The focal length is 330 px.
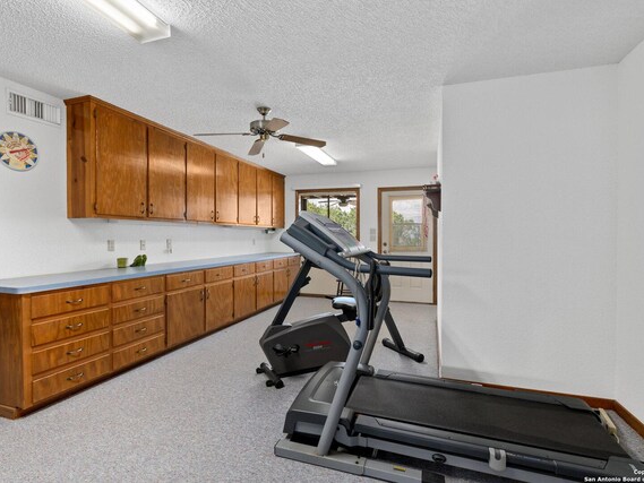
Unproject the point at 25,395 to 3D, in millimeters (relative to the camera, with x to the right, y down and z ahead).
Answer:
(-2020, 1047, 2254)

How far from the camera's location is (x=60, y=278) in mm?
2640

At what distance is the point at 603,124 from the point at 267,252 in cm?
559

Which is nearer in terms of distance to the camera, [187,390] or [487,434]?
[487,434]

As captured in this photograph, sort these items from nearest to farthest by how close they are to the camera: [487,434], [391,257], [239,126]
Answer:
[487,434] < [391,257] < [239,126]

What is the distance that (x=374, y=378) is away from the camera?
2.43 meters

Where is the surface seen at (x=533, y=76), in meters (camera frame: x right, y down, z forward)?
(1.61, -1.26, 2.55)

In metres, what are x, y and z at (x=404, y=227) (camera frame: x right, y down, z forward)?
(1.52, -0.25, 6.19)

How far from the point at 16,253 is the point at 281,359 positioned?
2346 millimetres

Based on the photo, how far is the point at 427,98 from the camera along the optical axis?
3.05 metres

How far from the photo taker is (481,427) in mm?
1819

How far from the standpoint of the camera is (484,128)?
266cm

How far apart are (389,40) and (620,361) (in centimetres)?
271

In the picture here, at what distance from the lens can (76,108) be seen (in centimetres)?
302

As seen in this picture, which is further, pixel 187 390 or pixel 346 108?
pixel 346 108

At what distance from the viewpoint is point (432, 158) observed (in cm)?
541

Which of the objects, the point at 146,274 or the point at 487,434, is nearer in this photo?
the point at 487,434

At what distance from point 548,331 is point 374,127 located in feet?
8.59

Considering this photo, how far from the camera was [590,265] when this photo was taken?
8.13ft

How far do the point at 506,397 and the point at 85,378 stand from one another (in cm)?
310

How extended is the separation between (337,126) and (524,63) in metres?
1.87

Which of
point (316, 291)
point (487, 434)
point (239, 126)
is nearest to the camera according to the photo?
point (487, 434)

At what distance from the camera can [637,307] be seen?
220 centimetres
